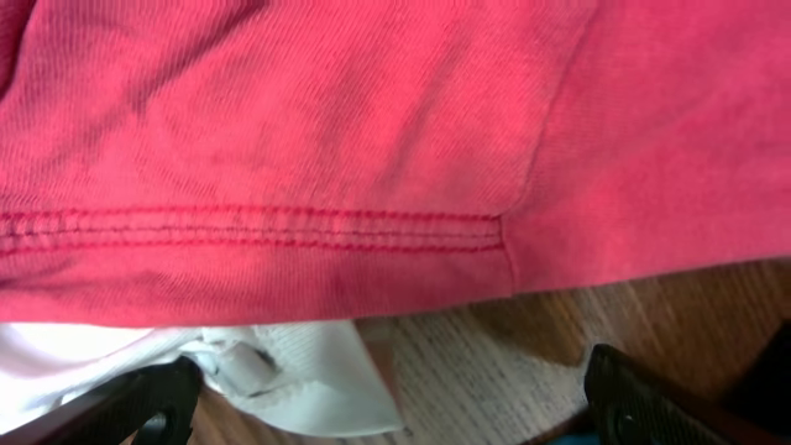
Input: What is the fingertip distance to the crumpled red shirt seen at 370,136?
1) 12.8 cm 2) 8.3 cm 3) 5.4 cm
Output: 3
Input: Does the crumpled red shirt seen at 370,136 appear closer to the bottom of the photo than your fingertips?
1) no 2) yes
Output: 1
